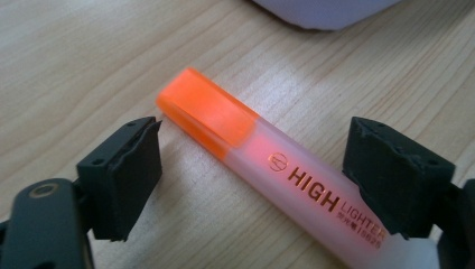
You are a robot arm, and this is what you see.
In this image, is the orange cap seen at (213, 117) narrower than 10 mm? Return a boolean.
False

i need the depth for the highlighter seen at (306, 187)
Give it in mm.
87

